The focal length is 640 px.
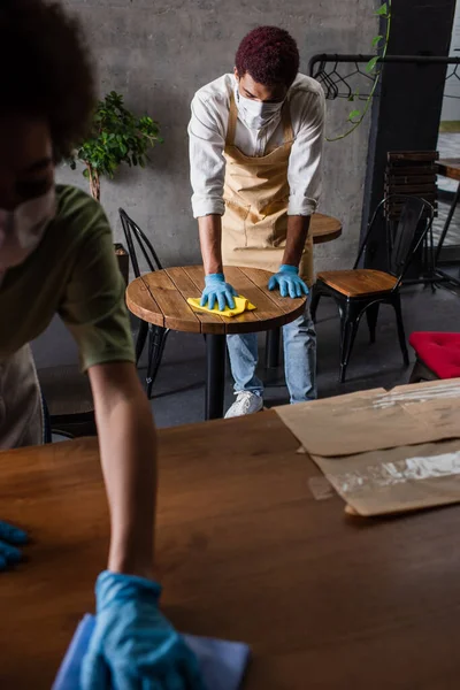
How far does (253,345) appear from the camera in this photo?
3.00m

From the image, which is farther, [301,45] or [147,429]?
[301,45]

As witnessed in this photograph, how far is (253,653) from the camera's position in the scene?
2.65ft

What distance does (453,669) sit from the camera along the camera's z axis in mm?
785

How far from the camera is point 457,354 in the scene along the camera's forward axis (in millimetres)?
2174

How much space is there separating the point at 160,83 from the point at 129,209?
2.55 feet

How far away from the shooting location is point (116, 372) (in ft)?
2.96

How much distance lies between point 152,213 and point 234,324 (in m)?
2.22

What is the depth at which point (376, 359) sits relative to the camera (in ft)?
11.9

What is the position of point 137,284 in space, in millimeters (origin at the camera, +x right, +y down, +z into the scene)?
(-354, -231, 2453)

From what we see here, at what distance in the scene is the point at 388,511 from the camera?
3.46 feet

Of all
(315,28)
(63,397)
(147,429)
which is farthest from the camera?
(315,28)

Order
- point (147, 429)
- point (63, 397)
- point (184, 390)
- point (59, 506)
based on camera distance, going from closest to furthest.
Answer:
1. point (147, 429)
2. point (59, 506)
3. point (63, 397)
4. point (184, 390)

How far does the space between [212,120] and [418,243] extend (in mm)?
1450

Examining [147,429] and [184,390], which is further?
[184,390]

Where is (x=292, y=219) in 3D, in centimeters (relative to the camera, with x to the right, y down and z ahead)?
(26, -52, 263)

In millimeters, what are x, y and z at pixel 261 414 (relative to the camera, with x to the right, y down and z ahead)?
(65, 144, 1326)

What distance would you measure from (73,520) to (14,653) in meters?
0.25

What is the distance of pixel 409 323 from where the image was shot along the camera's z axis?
13.5 feet

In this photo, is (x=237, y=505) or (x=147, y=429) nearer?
(x=147, y=429)

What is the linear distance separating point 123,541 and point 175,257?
355cm

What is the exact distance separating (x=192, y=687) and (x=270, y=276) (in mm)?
1919

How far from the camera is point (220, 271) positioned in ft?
7.96
